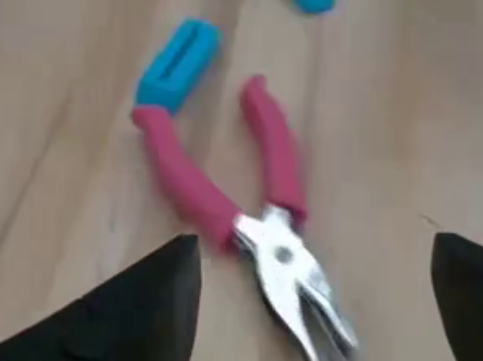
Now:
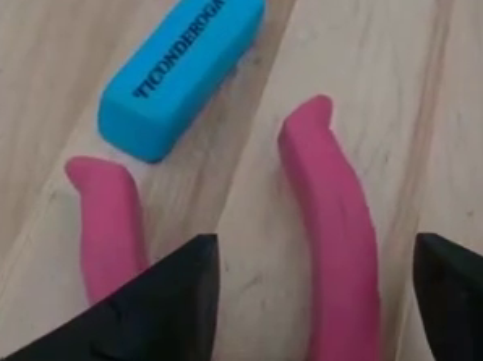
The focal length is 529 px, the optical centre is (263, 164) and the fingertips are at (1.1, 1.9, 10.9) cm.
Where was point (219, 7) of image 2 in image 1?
[196, 35]
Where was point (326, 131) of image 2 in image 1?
[265, 86]
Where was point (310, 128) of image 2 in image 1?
[255, 89]
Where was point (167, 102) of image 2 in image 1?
[178, 82]
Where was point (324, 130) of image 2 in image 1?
[264, 85]
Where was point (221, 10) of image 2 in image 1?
[197, 36]
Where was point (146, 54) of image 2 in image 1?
[161, 59]
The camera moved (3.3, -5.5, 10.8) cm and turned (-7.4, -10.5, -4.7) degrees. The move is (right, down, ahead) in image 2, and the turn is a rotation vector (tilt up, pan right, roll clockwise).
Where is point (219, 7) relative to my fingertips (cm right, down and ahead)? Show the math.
Match in image 1: (196, 35)
Lens distortion: small
Corrected for the turn = (196, 35) rotated by (7.4, 10.5, 4.7) degrees = (307, -41)
Disparity in x = 307 − 219 = 88 px
Pixels from centre = 307 − 263 = 44 px
Depth = (focal length × move right − pixels from centre × move ahead) ÷ disparity = (529 × 3.3 − 44 × 10.8) ÷ 88 = (1745.7 − 475.2) ÷ 88 = 1270.5 ÷ 88 = 14.4 cm
Right of the camera = (x − centre x) × depth ÷ focal length = (219 − 263) × 14.4 ÷ 529 = -1.2 cm
Down from the camera = (y − centre y) × depth ÷ focal length = (7 − 164) × 14.4 ÷ 529 = -4.3 cm
From the fingertips = (right, down, depth) − fingertips = (-1.2, -4.3, 14.4) − (1.1, 1.9, 10.9) = (-2.3, -6.2, 3.5) cm
Between the fingers? no
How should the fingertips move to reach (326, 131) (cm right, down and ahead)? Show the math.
Match in image 1: (265, 86)
Lens distortion: small
Corrected for the turn = (265, 86) rotated by (7.4, 10.5, 4.7) degrees = (374, 17)
Disparity in y = 17 − 131 = -114 px
Pixels from centre = 17 − 164 = -147 px
Depth = (focal length × move down − pixels from centre × move ahead) ÷ disparity = (529 × (-5.5) − (-147) × 10.8) ÷ (-114) = (-2909.5 − (-1587.6)) ÷ (-114) = -1321.9 ÷ (-114) = 11.6 cm
Right of the camera = (x − centre x) × depth ÷ focal length = (326 − 263) × 11.6 ÷ 529 = 1.4 cm
Down from the camera = (y − centre y) × depth ÷ focal length = (131 − 164) × 11.6 ÷ 529 = -0.7 cm
From the fingertips = (right, down, depth) − fingertips = (1.4, -0.7, 11.6) − (1.1, 1.9, 10.9) = (0.3, -2.6, 0.7) cm
Between the fingers? no
